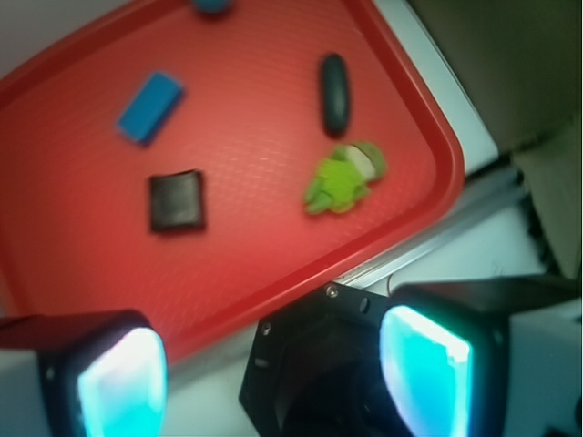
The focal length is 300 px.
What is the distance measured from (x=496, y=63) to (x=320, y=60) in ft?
0.482

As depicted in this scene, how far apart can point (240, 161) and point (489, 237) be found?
244mm

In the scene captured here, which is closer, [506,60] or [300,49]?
[506,60]

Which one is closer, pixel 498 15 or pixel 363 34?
pixel 498 15

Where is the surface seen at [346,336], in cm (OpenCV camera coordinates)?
(4.7, 7.7, 20.2)

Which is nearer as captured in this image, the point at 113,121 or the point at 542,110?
the point at 542,110

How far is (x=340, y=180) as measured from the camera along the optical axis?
228mm

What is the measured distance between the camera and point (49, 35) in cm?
24.9

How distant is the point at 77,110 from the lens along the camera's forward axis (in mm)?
261

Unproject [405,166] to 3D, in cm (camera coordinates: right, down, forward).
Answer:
(11.3, -5.0, 26.1)

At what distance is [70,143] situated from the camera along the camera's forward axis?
0.259 metres

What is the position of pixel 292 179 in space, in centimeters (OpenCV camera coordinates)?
(1.4, -3.7, 25.9)

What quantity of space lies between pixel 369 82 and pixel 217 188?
0.546 feet

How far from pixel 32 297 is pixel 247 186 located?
0.215 metres

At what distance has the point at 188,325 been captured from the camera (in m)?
0.250

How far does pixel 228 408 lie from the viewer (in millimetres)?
248

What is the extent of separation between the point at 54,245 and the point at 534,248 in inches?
17.69

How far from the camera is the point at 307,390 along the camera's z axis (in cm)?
17.1

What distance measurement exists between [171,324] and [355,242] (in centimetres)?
16.9

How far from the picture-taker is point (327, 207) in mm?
232

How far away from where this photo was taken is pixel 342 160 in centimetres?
23.2
